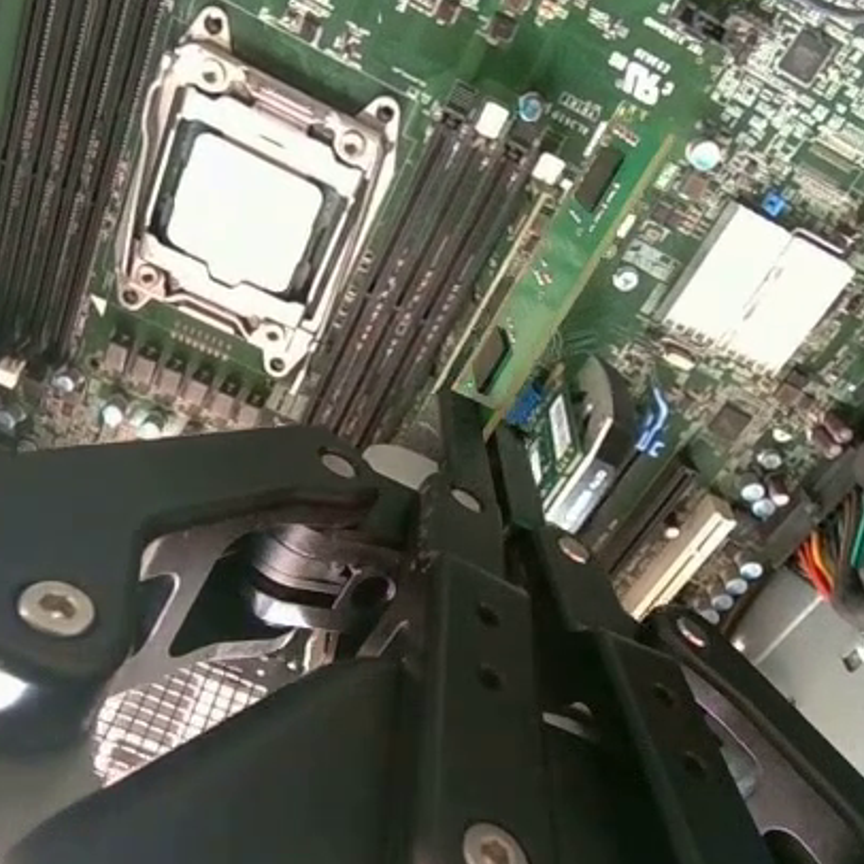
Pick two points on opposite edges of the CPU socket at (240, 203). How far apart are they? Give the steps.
Real span ≈ 8.1 cm
Opposite edges: (189, 312), (293, 91)
Apparent span = √((293 − 189)² + (312 − 91)²) = 244 px
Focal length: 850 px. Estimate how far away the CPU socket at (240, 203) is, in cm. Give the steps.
Distance from the camera = focal length × real span / apparent span = 850 × 8.1 / 244 = 28.2 cm
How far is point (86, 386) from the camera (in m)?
0.316
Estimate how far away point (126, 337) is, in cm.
30.4
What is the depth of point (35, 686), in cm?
6.8
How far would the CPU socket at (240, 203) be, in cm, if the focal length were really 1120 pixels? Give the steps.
Distance from the camera = focal length × real span / apparent span = 1120 × 8.1 / 244 = 37.2 cm
